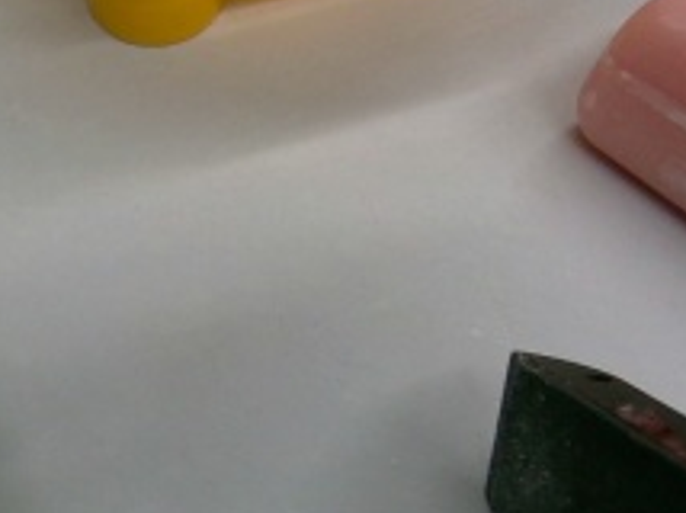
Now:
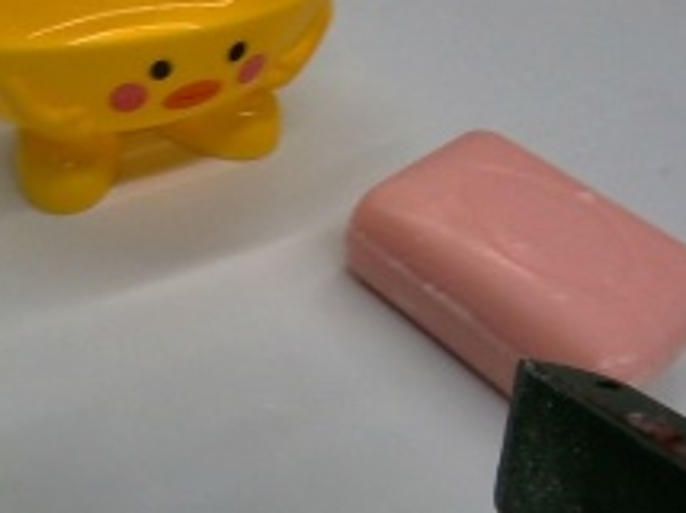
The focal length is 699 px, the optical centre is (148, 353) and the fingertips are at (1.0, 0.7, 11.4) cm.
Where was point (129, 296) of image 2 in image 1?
[253, 164]
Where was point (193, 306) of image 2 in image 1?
[349, 180]
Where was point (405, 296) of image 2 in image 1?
out of view
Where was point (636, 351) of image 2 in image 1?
out of view
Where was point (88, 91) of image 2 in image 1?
out of view
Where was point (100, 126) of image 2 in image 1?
out of view
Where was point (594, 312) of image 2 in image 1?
out of view
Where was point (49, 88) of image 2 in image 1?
out of view
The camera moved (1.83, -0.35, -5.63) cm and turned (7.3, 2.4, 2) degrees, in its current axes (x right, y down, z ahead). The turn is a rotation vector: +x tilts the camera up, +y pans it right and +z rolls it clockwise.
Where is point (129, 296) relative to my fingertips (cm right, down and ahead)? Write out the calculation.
Same point in image 1: (253, 164)
Lens distortion: small
Corrected for the turn = (253, 164) rotated by (-7.3, -2.4, -2) degrees = (216, 255)
Parallax in x = 216 − 129 = 87 px
Pixels from centre = 216 − 148 = 68 px
Depth = (focal length × move right − pixels from centre × move ahead) ÷ parallax = (699 × 1.83 − 68 × (-5.63)) ÷ 87 = (1279.17 − (-382.84)) ÷ 87 = 1662.01 ÷ 87 = 19.1 cm
Right of the camera = (x − centre x) × depth ÷ focal length = (129 − 148) × 19.1 ÷ 699 = -0.5 cm
Down from the camera = (y − centre y) × depth ÷ focal length = (296 − 353) × 19.1 ÷ 699 = -1.6 cm
From the fingertips = (right, down, depth) − fingertips = (-0.5, -1.6, 19.1) − (1.0, 0.7, 11.4) = (-1.5, -2.3, 7.7) cm
Would closing now pinch that exact spot? no
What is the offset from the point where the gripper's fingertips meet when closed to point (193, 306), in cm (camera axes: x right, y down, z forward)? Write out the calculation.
Same point in image 1: (349, 180)
Lens distortion: small
Corrected for the turn = (349, 180) rotated by (-7.3, -2.4, -2) degrees = (309, 267)
Parallax in x = 309 − 193 = 116 px
Pixels from centre = 309 − 148 = 161 px
Depth = (focal length × move right − pixels from centre × move ahead) ÷ parallax = (699 × 1.83 − 161 × (-5.63)) ÷ 116 = (1279.17 − (-906.43)) ÷ 116 = 2185.6 ÷ 116 = 18.8 cm
Right of the camera = (x − centre x) × depth ÷ focal length = (193 − 148) × 18.8 ÷ 699 = 1.2 cm
Down from the camera = (y − centre y) × depth ÷ focal length = (306 − 353) × 18.8 ÷ 699 = -1.3 cm
From the fingertips = (right, down, depth) − fingertips = (1.2, -1.3, 18.8) − (1.0, 0.7, 11.4) = (0.2, -2.0, 7.4) cm
Would closing now pinch that exact spot? no
